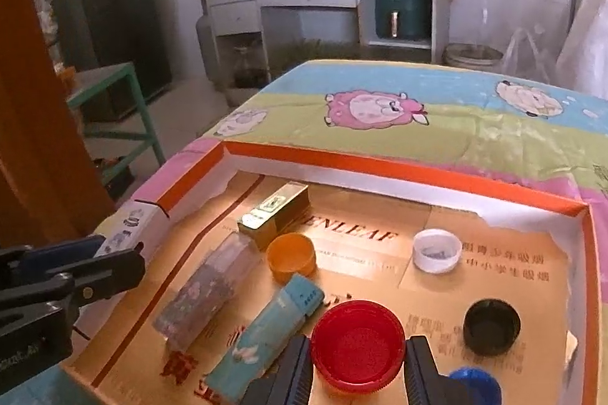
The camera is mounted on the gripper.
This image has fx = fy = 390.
Prompt: The red cap seen at x=357, y=337 or the white cap seen at x=436, y=250: which one is nearer the camera?
Response: the red cap

Prompt: The orange cap seen at x=292, y=256 or the black cap seen at x=492, y=326: which one is nearer the camera?
Response: the black cap

Prompt: The gold box seen at x=275, y=209 or the light blue box seen at x=269, y=337: which one is nearer the camera?
Response: the light blue box

Prompt: need width of the white cap seen at x=436, y=250
Response: ~3 cm

